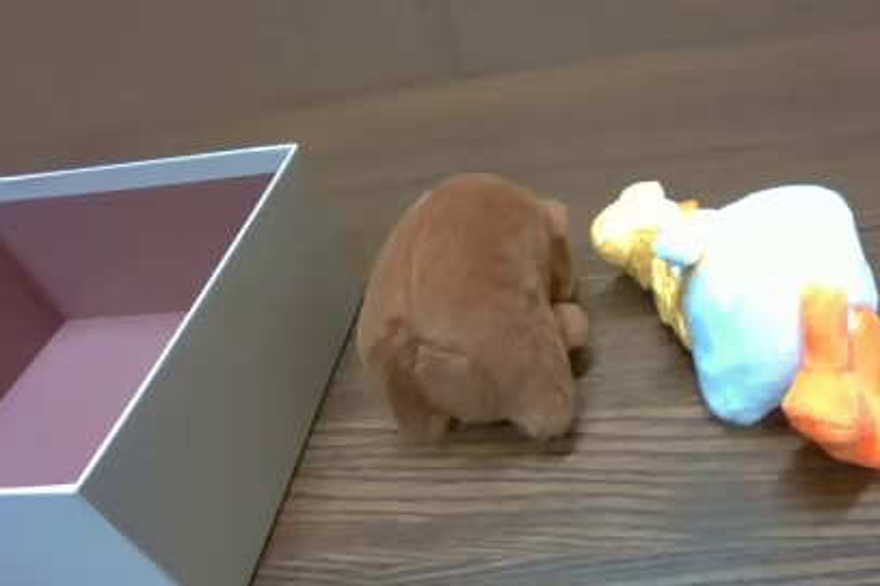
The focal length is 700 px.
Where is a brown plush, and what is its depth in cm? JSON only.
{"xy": [474, 308], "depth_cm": 25.4}
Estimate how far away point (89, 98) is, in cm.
59.8
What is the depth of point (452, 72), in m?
0.571
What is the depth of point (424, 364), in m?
0.262
